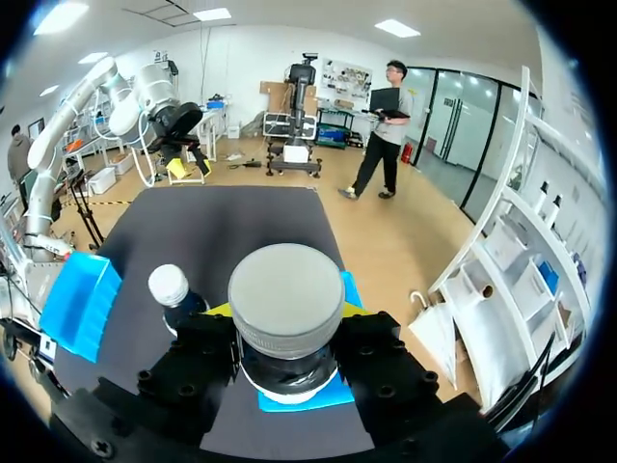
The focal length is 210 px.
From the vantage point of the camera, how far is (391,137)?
1691 millimetres

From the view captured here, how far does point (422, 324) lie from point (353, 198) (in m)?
1.559

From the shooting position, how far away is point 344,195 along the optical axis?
2.268m

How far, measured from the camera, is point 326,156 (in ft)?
10.531

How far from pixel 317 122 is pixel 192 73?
2.790 meters

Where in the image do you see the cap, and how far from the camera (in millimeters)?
(286, 295), 59 millimeters

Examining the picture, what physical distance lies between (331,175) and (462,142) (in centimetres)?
247.0

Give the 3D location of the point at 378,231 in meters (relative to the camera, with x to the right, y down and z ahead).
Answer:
(0.773, 0.050, 1.845)

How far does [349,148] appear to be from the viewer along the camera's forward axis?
379.9cm

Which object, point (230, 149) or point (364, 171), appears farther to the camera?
point (230, 149)

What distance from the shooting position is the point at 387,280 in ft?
4.594

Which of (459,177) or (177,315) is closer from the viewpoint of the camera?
(177,315)

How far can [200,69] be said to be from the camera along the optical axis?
279.7cm

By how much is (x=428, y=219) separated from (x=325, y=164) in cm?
166.3

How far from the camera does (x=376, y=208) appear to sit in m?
2.140

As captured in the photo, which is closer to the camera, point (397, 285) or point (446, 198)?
point (397, 285)

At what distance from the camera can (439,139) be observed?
291.5 centimetres

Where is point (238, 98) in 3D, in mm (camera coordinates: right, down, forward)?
(-1161, -2512, 3354)
